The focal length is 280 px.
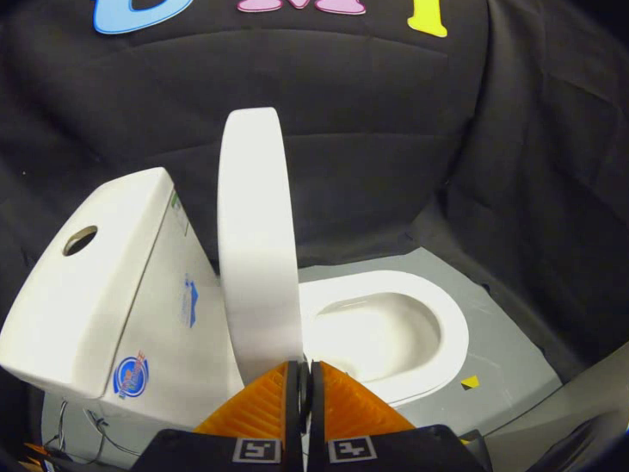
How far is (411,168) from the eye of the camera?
985mm

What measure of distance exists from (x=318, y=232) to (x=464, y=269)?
679 millimetres

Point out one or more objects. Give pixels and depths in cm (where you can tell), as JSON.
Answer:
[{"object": "open bowl", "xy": [387, 333], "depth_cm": 60.2}, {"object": "tank", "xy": [89, 290], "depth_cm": 15.3}, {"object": "white toilet lid", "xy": [257, 239]}, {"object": "grey floor panel", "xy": [511, 351], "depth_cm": 76.7}]

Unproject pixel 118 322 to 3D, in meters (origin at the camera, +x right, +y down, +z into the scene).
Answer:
(-0.149, 0.074, 0.167)

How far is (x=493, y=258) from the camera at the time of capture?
1.03 metres

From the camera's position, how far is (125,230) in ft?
0.70

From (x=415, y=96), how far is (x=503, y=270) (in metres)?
0.86

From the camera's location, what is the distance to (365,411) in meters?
0.09

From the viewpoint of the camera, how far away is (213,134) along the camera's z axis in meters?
0.68

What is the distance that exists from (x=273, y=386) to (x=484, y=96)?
1.19 m

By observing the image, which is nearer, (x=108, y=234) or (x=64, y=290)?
(x=64, y=290)

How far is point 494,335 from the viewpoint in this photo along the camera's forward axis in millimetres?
835

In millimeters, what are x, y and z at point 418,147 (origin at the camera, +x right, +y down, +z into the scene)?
(375, -367, 924)

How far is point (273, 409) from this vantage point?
9.0cm

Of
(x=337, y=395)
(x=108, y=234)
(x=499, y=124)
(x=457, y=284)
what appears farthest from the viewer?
(x=457, y=284)

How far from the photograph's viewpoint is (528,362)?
2.352 feet

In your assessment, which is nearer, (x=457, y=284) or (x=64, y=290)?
(x=64, y=290)

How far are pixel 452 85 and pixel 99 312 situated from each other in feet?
3.65
